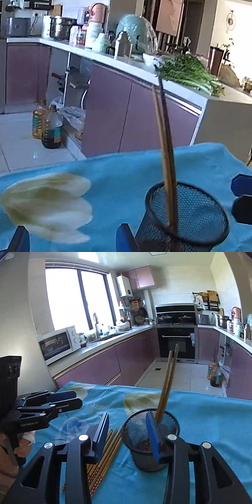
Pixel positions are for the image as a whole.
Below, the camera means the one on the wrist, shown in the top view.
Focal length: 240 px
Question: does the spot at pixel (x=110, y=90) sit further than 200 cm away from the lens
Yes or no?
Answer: no

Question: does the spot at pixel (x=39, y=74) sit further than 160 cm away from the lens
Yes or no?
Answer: yes

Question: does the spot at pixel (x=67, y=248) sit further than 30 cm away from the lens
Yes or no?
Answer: no

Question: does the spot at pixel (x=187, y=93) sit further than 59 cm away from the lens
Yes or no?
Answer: yes

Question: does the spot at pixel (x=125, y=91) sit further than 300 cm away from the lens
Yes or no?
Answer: no

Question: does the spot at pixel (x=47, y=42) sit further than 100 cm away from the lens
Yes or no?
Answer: yes

